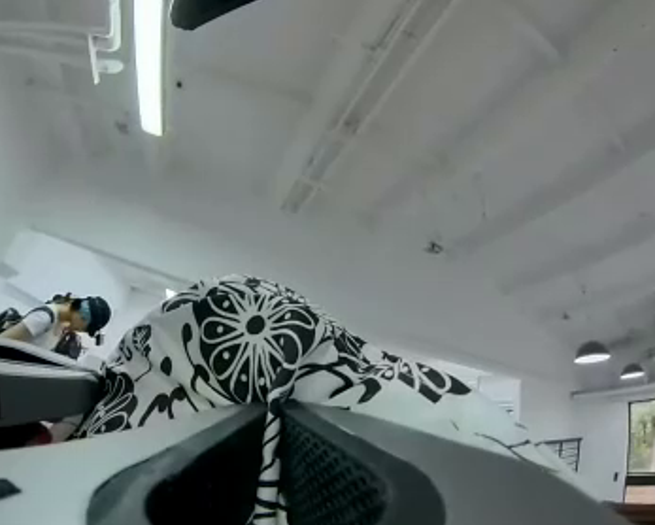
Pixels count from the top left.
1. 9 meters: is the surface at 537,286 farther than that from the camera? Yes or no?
No.
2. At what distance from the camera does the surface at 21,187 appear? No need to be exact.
2.0 meters.
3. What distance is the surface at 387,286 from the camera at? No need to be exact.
4.0 meters.
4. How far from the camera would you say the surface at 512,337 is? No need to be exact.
4.8 meters.
